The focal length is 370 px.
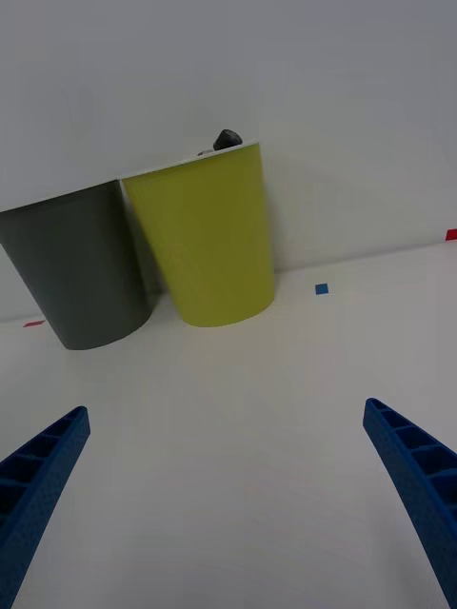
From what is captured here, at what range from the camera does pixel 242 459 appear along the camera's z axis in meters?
0.31

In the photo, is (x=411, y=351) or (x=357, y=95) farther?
(x=357, y=95)

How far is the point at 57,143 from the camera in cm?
62.9

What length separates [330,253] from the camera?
26.30 inches

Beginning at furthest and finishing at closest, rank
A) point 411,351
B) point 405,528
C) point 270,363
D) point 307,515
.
1. point 270,363
2. point 411,351
3. point 307,515
4. point 405,528

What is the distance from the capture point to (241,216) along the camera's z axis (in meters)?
0.48

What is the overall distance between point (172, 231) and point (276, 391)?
0.794 feet

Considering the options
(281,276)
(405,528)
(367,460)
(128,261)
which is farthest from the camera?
(281,276)

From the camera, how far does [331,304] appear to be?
0.53 meters

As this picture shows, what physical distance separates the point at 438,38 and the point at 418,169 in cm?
17.2

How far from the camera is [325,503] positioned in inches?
10.23

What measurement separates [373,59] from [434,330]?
39.8 cm

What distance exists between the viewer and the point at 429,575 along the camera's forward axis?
20.8cm

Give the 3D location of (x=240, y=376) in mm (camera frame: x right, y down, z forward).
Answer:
(15, 80, 422)

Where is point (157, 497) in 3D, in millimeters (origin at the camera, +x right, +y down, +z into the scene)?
(-56, 155, 299)

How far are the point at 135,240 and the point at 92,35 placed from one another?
1.018ft

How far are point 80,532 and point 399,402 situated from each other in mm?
284

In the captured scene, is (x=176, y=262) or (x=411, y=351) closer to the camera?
(x=411, y=351)

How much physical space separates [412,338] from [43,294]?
49.2 cm

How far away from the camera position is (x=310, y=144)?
1.932 feet

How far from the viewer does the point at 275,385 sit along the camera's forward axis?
0.39 meters

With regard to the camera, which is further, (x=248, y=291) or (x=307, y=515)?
(x=248, y=291)

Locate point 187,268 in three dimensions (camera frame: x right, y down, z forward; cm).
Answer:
(-5.5, -5.0, 51.1)
